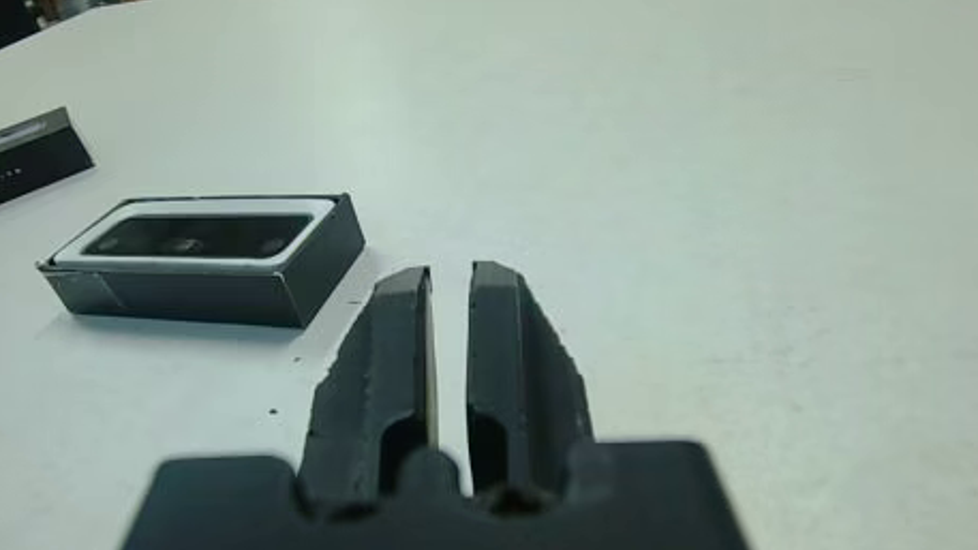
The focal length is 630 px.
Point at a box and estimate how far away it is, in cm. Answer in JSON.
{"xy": [161, 255], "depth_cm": 21.5}
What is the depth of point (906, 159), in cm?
20.5
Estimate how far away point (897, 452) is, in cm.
12.8
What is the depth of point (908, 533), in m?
0.115
